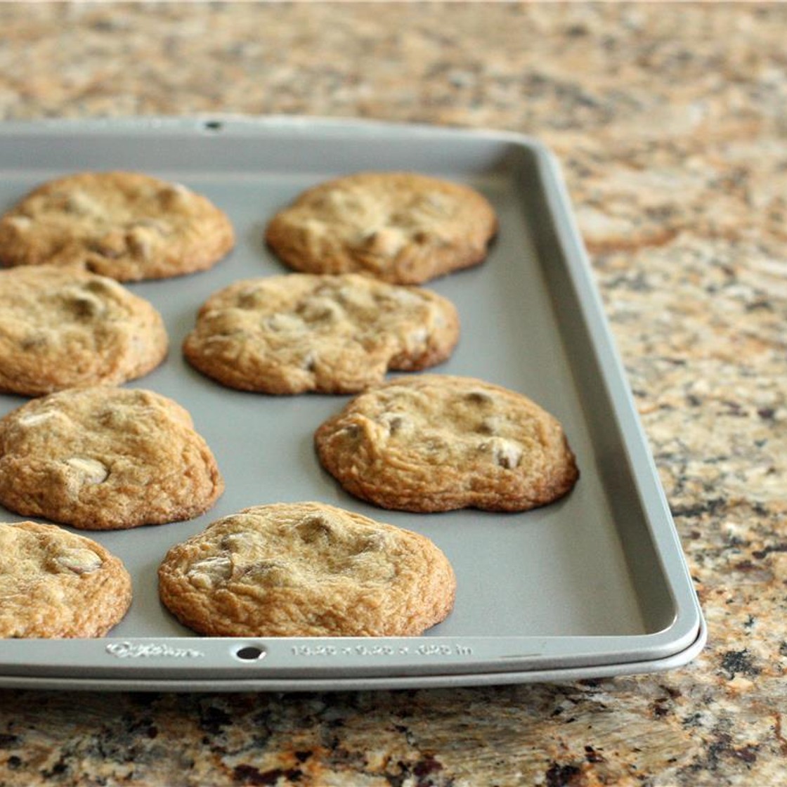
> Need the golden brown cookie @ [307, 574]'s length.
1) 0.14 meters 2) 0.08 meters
2
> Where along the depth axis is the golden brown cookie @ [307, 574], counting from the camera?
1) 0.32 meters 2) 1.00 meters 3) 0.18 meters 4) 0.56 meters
4
